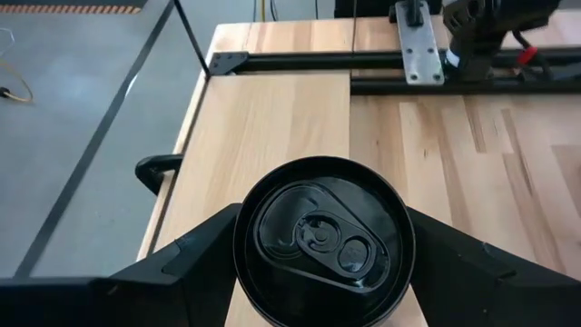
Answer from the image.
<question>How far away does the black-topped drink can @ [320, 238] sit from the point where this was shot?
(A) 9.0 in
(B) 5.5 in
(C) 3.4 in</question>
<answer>C</answer>
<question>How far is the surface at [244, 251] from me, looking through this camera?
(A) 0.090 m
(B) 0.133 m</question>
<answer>A</answer>
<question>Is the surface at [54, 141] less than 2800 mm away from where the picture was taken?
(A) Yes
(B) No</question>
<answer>A</answer>
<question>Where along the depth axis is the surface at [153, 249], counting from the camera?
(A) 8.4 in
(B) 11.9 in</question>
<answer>B</answer>
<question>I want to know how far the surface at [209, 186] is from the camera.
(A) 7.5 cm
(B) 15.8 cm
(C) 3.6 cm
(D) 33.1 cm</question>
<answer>D</answer>
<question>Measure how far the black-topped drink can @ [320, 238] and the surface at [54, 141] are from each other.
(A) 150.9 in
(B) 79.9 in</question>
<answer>B</answer>
